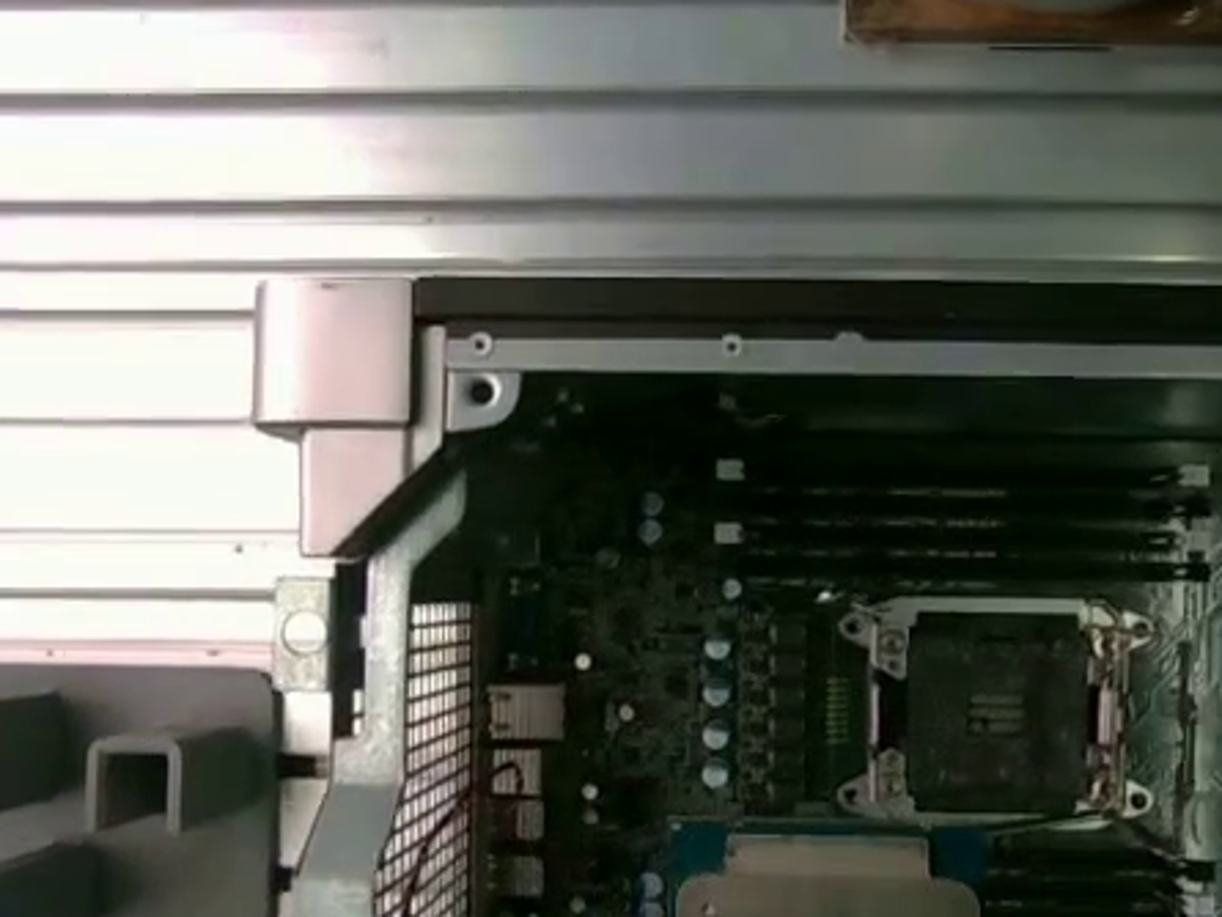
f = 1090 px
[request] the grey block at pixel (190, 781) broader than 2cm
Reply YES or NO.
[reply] YES
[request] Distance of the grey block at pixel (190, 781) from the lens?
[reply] 34.5cm.
